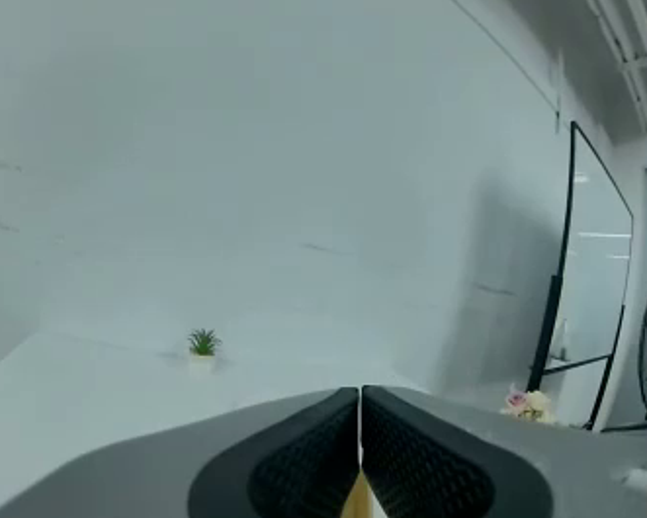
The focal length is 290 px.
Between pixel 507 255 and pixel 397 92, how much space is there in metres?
0.81

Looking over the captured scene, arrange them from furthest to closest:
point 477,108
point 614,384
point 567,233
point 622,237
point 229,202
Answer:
point 614,384 > point 622,237 > point 477,108 > point 567,233 > point 229,202

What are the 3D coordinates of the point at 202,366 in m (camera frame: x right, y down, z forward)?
(-0.248, 0.219, 0.581)

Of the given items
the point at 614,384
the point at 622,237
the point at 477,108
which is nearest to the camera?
the point at 477,108

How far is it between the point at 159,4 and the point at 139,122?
30.3cm

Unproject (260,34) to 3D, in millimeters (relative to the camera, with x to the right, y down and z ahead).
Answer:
(-173, -560, 630)

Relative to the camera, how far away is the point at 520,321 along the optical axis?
1.22 metres

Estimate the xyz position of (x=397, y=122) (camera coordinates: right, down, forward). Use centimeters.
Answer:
(21.8, -41.4, 81.7)

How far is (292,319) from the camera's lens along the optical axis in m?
0.74

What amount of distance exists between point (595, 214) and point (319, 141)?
1171 millimetres

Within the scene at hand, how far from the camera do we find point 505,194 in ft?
3.54

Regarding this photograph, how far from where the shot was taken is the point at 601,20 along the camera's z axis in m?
0.96

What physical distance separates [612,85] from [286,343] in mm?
3557

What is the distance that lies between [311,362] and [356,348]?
0.450ft

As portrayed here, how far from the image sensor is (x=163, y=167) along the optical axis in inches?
23.36

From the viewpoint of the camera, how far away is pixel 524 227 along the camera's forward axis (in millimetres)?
1171

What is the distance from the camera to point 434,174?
0.90 metres

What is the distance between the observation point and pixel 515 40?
1099 mm

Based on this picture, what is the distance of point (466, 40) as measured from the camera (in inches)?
36.41

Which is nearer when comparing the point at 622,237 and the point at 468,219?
the point at 468,219

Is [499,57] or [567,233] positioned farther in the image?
[499,57]

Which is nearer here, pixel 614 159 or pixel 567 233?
pixel 567 233

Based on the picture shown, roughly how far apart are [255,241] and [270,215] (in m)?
0.07
